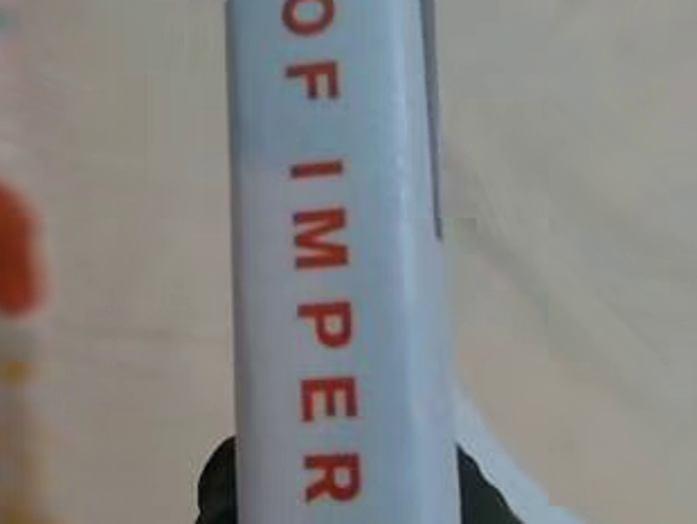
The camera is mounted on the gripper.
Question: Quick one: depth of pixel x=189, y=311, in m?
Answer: 0.445m.

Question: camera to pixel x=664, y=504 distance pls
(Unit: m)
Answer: 0.465m.

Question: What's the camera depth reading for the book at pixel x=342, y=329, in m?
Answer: 0.063m.

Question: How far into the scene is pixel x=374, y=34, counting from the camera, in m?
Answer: 0.067m.

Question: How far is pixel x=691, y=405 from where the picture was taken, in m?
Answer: 0.514m.

